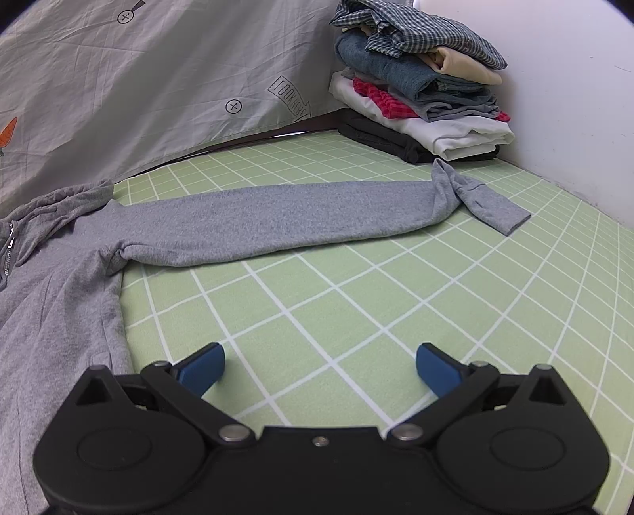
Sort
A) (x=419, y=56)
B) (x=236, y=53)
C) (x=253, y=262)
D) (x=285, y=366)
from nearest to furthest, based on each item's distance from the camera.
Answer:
1. (x=285, y=366)
2. (x=253, y=262)
3. (x=419, y=56)
4. (x=236, y=53)

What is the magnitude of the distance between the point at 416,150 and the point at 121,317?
1.427 ft

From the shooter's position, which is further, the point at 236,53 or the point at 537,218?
the point at 236,53

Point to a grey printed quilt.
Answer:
(139, 79)

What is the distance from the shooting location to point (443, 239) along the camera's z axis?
0.250 m

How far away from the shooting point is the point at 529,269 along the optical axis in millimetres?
217

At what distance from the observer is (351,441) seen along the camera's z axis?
0.177 ft

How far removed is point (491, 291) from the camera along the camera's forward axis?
19.4 centimetres

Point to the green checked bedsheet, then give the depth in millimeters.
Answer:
[357,309], 181 millimeters

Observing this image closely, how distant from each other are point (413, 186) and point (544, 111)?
0.406 metres

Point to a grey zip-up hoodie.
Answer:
(60,301)

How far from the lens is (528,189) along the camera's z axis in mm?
391

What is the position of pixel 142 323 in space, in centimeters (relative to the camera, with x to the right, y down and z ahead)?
(-11.9, 3.1, 16.6)

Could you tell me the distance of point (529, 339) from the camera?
0.157 metres

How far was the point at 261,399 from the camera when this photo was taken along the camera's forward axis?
5.18 inches

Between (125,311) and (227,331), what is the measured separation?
84 mm

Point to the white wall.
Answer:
[575,99]

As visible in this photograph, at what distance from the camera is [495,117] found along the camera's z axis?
403 mm

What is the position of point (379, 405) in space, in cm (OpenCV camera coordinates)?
(2.7, 6.2, 13.0)

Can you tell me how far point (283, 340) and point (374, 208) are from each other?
7.02 inches

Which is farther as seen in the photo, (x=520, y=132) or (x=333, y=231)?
(x=520, y=132)
